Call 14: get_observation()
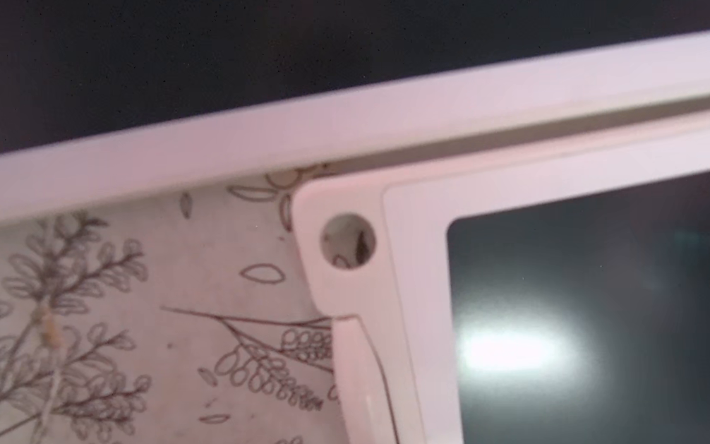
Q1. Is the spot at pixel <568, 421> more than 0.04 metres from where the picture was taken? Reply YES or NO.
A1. YES

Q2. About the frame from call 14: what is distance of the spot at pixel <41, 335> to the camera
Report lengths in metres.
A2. 0.078

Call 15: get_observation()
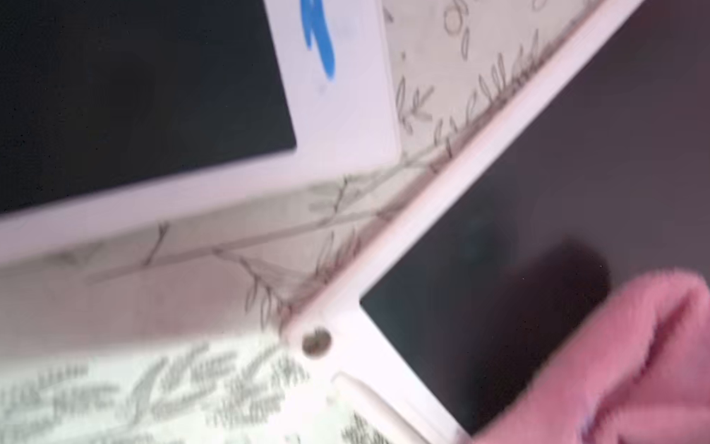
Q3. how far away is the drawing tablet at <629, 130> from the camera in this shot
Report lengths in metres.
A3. 0.158

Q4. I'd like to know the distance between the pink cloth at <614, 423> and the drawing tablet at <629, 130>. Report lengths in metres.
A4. 0.096

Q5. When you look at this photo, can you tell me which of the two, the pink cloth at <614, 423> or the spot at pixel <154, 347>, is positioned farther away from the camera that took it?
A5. pink cloth at <614, 423>

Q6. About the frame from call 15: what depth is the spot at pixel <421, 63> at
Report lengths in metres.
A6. 0.125

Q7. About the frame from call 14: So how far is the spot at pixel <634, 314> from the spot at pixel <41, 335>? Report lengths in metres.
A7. 0.094

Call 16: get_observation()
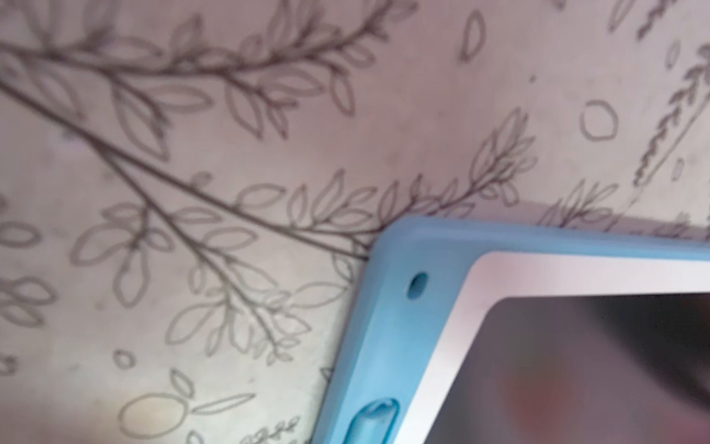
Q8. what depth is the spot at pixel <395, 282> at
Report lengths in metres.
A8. 0.072

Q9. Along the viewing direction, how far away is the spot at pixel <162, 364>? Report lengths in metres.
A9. 0.069

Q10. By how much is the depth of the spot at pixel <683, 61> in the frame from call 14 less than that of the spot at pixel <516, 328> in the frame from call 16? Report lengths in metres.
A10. 0.025

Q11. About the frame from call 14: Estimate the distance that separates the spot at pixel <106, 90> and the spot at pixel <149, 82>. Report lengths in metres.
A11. 0.005

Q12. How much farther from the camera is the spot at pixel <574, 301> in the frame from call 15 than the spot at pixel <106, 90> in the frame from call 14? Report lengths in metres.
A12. 0.102

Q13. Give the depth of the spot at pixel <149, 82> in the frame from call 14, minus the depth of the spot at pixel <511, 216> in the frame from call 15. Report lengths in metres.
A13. -0.081

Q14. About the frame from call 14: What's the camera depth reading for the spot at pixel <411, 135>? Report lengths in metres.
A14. 0.067

